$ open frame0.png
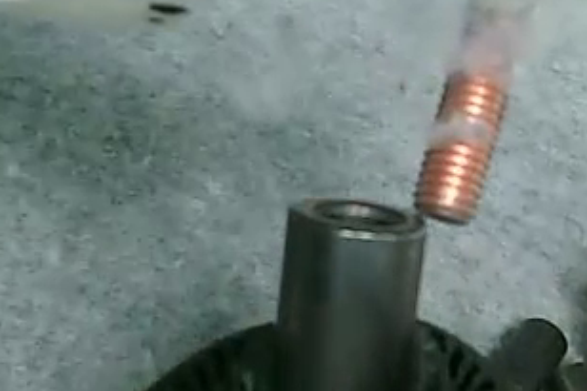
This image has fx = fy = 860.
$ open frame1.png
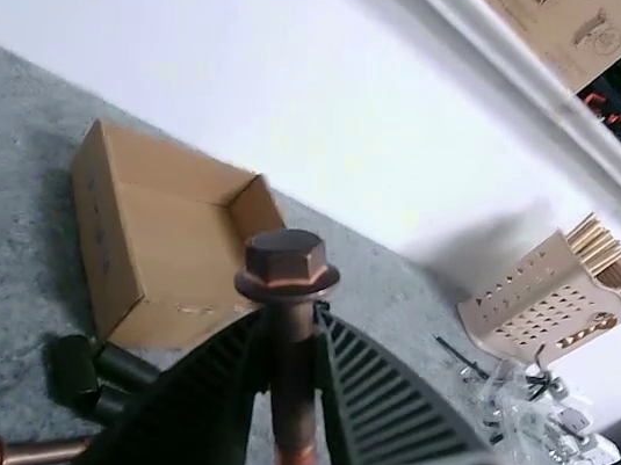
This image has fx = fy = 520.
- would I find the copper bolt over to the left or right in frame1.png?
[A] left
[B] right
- [A]
